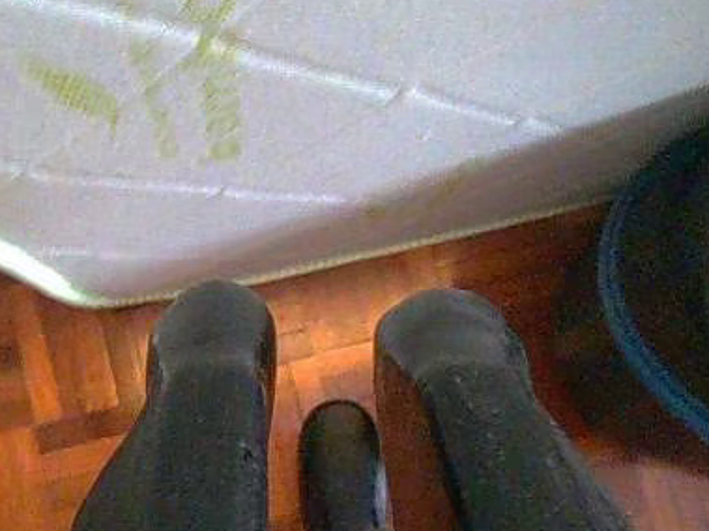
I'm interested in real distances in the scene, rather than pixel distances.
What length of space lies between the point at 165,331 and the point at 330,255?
0.52 meters

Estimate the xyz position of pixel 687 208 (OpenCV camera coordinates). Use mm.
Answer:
(179, -31, 436)

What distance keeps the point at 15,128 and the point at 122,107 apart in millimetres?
38

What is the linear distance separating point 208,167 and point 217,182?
0.072ft

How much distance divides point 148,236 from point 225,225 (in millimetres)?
46

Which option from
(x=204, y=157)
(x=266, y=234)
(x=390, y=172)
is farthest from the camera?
(x=266, y=234)

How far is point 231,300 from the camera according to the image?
102mm

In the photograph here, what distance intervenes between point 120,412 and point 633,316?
0.41m

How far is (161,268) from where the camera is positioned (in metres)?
0.53

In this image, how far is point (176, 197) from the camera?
14.61 inches

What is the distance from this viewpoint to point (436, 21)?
26.2 centimetres

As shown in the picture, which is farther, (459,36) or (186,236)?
(186,236)

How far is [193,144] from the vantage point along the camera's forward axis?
311mm

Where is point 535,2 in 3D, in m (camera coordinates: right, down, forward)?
(0.061, -0.089, 0.270)

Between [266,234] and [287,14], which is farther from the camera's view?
[266,234]

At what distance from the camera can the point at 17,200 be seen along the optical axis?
0.33 m

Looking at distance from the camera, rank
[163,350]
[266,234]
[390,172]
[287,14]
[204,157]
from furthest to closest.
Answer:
[266,234] → [390,172] → [204,157] → [287,14] → [163,350]

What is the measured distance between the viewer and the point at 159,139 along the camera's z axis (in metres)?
0.30

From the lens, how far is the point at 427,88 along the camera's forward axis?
0.32 meters

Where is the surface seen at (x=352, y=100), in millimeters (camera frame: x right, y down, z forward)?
(-2, -66, 309)

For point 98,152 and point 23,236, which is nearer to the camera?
point 98,152

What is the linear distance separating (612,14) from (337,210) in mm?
217

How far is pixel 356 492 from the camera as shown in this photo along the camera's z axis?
0.60 metres
